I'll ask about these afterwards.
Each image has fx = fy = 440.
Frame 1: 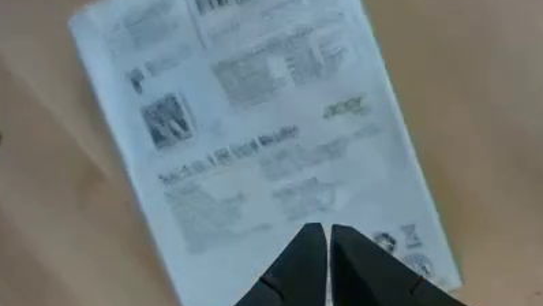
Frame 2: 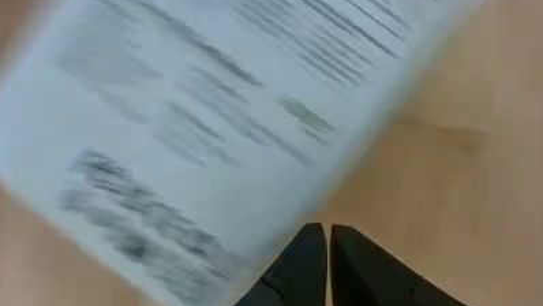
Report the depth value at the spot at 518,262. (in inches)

4.5 inches

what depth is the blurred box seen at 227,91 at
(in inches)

4.3 inches

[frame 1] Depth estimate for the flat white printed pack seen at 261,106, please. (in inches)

5.0 inches

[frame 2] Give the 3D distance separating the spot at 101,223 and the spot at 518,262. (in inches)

4.4 inches

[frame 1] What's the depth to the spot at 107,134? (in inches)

6.2 inches

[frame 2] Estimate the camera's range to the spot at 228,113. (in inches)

4.4 inches

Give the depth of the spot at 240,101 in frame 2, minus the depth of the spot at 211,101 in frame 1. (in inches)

-0.8 inches

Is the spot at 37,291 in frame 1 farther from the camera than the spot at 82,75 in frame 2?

yes

